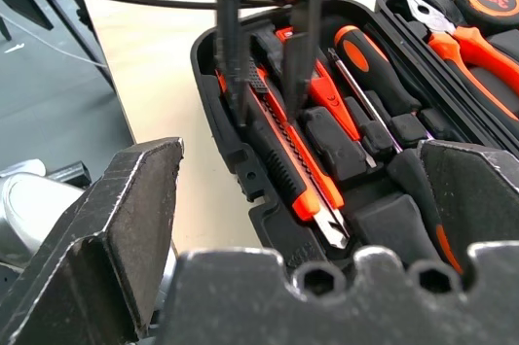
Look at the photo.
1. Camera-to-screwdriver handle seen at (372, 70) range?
25.6 cm
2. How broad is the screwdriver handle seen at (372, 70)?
2.3 cm
